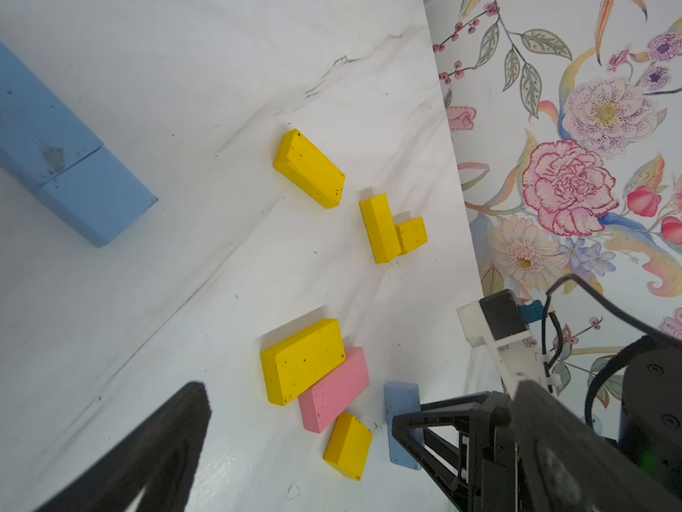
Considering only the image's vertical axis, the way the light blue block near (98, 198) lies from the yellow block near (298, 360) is up.
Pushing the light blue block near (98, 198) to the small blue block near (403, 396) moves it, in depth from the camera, farther
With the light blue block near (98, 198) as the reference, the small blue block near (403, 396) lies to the right in the picture.
